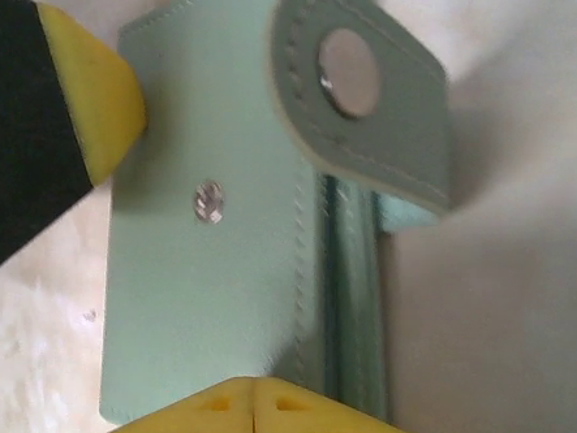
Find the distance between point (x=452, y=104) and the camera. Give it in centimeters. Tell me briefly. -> Somewhere near 8.8 cm.
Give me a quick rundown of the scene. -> A pale green wallet-like case with stitched edges lies on a light surface, with its snap flap open to the right. Yellow parts, likely the gripper's, show at the bottom edge, and a black and yellow piece sits at the upper left. The image is fairly soft and blurry.
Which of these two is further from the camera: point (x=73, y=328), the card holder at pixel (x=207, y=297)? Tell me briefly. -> Point (x=73, y=328) is further away.
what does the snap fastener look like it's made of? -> Shiny metal
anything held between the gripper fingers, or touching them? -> Nothing clearly gripped; possibly touching the green case
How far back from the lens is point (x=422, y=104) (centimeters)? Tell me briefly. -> Roughly 6.9 cm.
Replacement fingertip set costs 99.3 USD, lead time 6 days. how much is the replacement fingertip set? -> The replacement fingertip set costs 99.3 USD.
